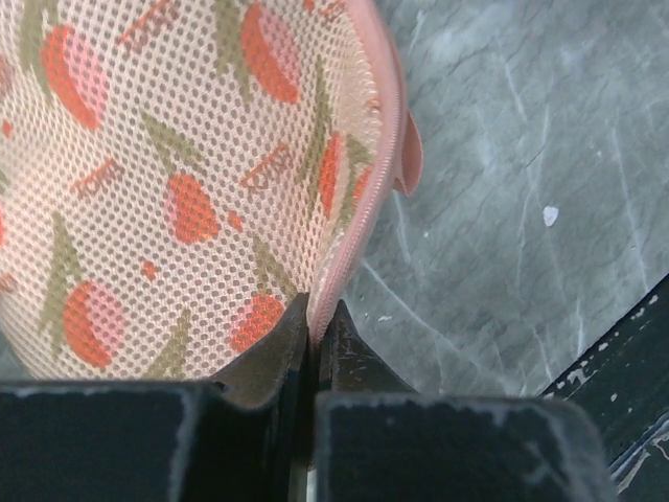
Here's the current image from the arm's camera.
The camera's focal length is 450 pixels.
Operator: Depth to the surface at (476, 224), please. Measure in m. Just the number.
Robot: 0.227
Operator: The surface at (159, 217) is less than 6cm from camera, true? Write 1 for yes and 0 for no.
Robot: 0
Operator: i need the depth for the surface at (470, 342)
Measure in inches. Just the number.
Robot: 9.0
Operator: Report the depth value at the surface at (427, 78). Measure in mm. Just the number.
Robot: 218
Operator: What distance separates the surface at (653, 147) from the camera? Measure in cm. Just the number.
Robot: 24.1
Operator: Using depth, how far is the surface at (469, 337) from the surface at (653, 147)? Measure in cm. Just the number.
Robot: 14.6
